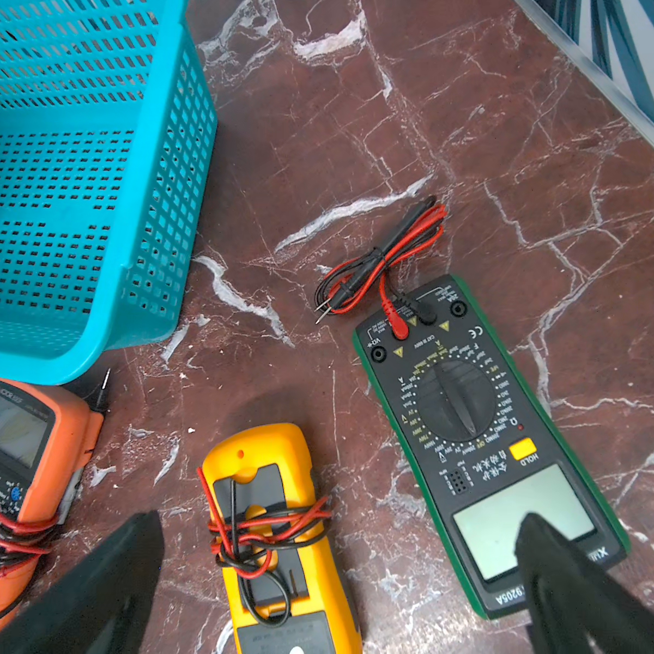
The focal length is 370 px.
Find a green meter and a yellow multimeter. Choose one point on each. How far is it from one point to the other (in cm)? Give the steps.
Green meter: at (496, 466), depth ≈ 20.5 cm
Yellow multimeter: at (289, 598), depth ≈ 20.7 cm
Gap in the image plane ≈ 13.5 cm
Depth gap = 20.7 − 20.5 = 0.2 cm
Total distance = √(gap in the image plane² + depth gap²) = √(13.5² + 0.2²) = 13.5 cm
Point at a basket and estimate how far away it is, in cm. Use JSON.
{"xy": [38, 112], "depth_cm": 36.3}
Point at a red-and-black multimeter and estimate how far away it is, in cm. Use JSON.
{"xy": [31, 441], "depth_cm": 26.4}
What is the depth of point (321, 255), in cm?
28.4
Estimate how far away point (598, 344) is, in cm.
22.9
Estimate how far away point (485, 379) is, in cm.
21.6
